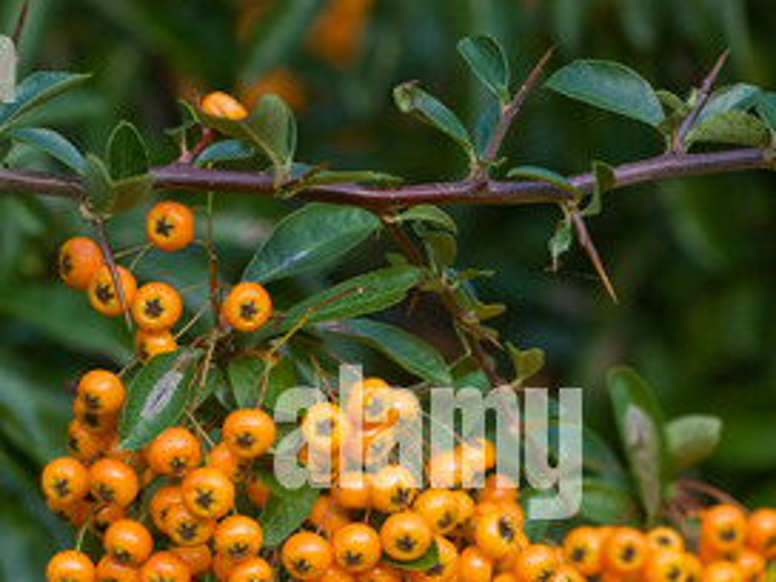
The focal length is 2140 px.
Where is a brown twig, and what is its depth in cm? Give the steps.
Position in the image: (512, 112)
Opposite edges: (483, 169), (549, 49)
Span in pixels = √((549 − 483)² + (169 − 49)²) = 137 px
Real span ≈ 1.7 cm
Distance = focal length × real span ÷ span in pixels = 2140 × 1.7 ÷ 137 = 26.6 cm
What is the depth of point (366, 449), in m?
0.265
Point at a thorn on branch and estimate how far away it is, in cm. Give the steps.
Position in the image: (700, 101)
Opposite edges: (677, 149), (726, 49)
Span in pixels = √((726 − 677)² + (149 − 49)²) = 111 px
Real span ≈ 1.4 cm
Distance = focal length × real span ÷ span in pixels = 2140 × 1.4 ÷ 111 = 27.0 cm
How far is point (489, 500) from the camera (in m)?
0.280
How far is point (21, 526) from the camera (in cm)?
36.5
